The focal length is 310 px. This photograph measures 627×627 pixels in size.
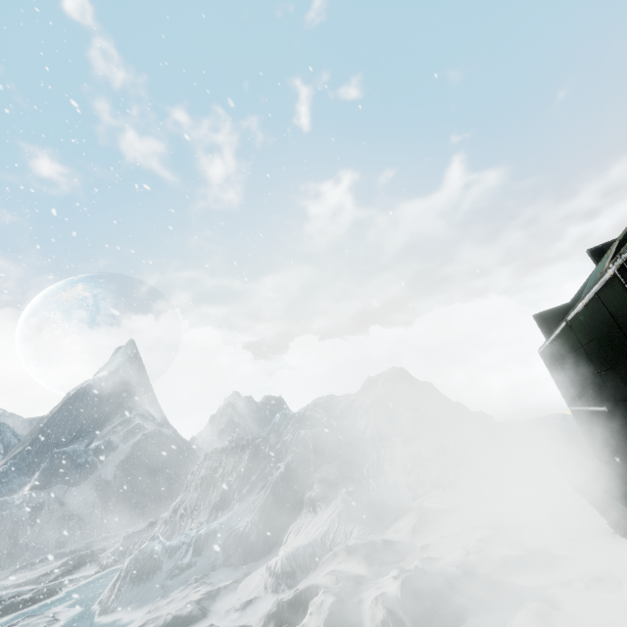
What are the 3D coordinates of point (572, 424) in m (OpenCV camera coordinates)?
(10.48, 4.50, 12.68)

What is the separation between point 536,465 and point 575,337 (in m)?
6.66

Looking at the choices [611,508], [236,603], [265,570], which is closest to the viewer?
[611,508]

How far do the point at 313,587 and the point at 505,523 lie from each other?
3459mm

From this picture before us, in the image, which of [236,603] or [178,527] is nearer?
[236,603]

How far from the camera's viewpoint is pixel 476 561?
4465 millimetres

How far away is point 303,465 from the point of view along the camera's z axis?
13070mm

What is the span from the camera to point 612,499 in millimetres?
4789

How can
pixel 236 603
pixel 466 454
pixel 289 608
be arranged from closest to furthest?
pixel 289 608 → pixel 236 603 → pixel 466 454

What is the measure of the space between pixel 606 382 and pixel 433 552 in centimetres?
394

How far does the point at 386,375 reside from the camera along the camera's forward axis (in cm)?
1518

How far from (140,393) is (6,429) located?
168 feet

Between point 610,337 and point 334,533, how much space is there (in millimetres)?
8322

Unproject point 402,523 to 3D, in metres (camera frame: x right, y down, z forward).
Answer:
(2.01, 4.75, 7.09)

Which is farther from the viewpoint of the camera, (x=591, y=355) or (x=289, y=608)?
(x=289, y=608)

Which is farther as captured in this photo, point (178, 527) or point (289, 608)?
point (178, 527)

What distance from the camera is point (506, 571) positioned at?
13.4 ft

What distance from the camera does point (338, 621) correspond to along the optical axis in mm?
3699

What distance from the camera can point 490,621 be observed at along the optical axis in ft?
11.1

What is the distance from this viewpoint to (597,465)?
6.84 metres

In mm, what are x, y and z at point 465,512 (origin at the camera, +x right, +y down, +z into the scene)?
(3297, 4315, 6785)

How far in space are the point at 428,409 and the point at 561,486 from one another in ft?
19.0

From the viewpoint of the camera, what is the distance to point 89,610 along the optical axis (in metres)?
10.4
